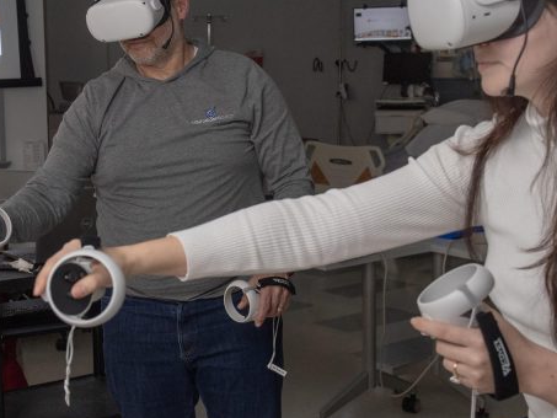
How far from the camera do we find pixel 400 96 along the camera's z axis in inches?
414

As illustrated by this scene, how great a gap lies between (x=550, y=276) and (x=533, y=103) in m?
0.24

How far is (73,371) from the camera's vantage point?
4743 mm

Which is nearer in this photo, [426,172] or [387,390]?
[426,172]

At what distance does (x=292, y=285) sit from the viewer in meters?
2.50

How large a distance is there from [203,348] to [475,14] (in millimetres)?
1316

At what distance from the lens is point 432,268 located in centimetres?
732

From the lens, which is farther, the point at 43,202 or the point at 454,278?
the point at 43,202

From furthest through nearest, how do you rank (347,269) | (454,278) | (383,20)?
(383,20) > (347,269) > (454,278)

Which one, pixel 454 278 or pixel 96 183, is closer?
pixel 454 278

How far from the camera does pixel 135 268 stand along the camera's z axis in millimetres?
1316

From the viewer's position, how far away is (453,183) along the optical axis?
152cm

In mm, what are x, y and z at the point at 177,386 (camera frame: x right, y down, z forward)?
(-233, 411, 2464)

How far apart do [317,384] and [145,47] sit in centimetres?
266

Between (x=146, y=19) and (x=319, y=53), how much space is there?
817 cm

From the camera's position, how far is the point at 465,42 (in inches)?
52.1

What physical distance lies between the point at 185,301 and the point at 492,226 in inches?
42.4

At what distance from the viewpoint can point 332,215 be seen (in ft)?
4.77

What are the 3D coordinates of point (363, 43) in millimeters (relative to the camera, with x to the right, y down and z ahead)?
(830, -1623, 10584)

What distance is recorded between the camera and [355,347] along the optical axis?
17.7 ft

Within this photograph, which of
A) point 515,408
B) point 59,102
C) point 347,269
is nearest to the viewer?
point 515,408

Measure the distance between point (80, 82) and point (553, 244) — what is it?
25.5ft

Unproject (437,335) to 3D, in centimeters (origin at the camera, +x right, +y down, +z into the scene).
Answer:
(17, 14, 117)
